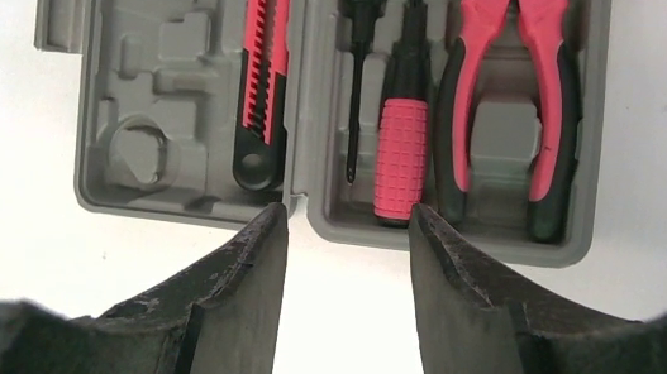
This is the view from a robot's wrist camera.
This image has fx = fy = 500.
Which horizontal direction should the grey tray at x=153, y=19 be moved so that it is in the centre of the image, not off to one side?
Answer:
right
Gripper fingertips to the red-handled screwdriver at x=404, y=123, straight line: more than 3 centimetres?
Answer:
yes
